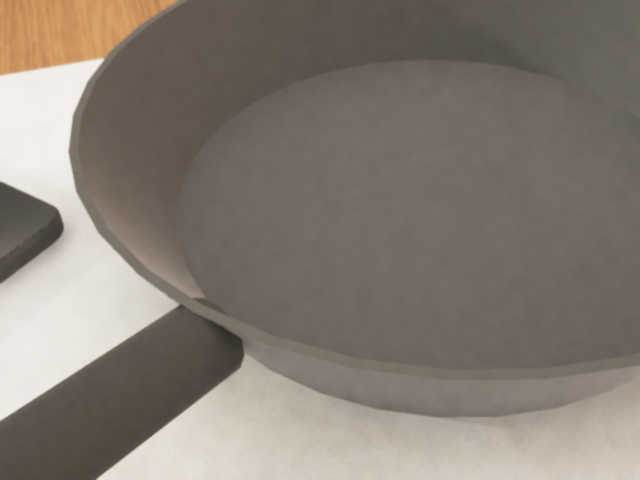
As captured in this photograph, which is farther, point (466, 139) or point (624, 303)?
point (466, 139)

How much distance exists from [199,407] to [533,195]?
0.455 feet

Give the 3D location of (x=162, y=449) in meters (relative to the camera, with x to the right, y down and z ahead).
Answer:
(-0.042, 0.056, 0.226)

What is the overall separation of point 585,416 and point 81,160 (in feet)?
0.53

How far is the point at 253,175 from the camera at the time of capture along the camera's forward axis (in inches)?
12.22

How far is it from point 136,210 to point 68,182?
0.212 feet

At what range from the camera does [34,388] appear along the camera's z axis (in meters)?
0.24

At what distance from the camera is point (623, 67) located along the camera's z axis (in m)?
0.34

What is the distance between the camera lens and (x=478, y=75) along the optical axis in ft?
1.18

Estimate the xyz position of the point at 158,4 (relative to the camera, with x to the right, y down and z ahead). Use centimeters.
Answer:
(-35.3, -51.5, 184.7)

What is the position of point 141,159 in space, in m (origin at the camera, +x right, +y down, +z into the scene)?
(-0.061, -0.028, 0.290)

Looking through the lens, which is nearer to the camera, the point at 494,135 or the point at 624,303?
the point at 624,303

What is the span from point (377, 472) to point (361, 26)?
212mm

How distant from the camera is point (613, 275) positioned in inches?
10.41

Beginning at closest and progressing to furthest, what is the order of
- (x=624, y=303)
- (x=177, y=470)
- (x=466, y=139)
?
1. (x=177, y=470)
2. (x=624, y=303)
3. (x=466, y=139)

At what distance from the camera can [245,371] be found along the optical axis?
246 mm

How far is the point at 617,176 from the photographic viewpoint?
30.2 centimetres

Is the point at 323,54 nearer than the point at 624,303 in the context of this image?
No

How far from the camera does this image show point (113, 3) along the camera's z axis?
1859 mm

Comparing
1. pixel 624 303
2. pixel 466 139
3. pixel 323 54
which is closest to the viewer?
pixel 624 303

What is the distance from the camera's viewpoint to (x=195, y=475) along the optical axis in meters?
0.22

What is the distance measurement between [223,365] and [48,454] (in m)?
0.05

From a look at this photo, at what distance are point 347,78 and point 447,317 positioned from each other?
0.470 ft
